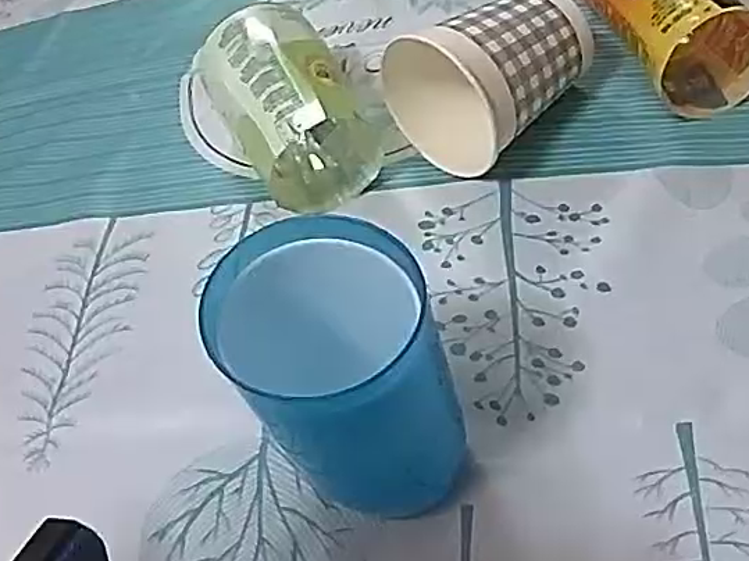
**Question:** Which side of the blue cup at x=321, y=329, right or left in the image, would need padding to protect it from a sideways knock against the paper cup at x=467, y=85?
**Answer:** Right.

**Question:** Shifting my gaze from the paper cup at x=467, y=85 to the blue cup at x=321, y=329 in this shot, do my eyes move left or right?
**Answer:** Left.

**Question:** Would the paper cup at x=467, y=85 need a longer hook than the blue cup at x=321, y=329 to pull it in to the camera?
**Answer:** Yes.

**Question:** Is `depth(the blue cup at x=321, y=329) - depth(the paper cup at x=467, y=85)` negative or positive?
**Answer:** Negative.

